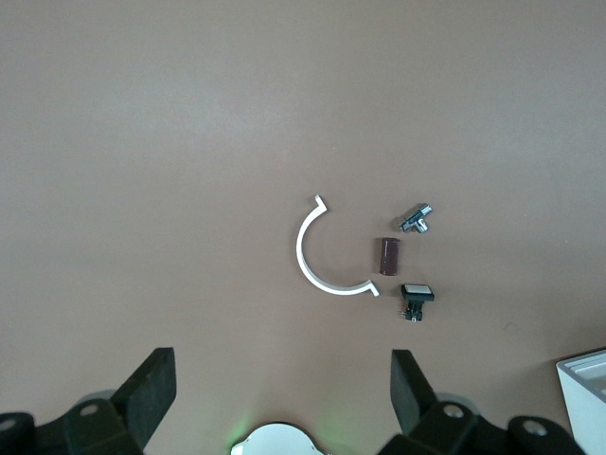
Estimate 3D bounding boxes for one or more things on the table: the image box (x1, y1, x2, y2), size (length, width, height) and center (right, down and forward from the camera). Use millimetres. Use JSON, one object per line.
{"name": "metal pipe fitting", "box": [398, 203, 433, 233], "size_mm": [51, 44, 19], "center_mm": [187, -17, 615]}

